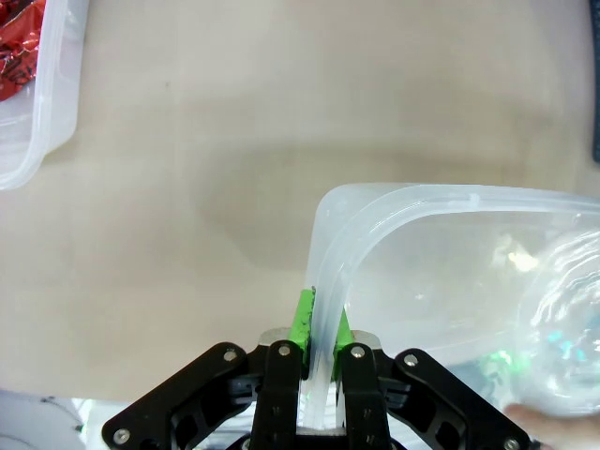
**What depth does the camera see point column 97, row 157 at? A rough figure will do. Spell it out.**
Twenty-five centimetres

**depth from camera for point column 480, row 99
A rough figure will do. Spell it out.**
Thirty centimetres

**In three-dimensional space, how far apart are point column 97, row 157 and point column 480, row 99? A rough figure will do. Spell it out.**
Thirty-seven centimetres

